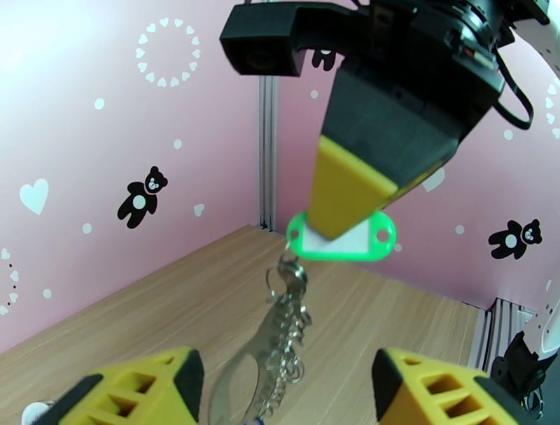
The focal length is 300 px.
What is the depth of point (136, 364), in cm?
6.9
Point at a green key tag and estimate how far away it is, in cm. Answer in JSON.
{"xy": [360, 244], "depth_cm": 12.4}
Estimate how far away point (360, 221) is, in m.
0.116
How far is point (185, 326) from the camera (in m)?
0.508
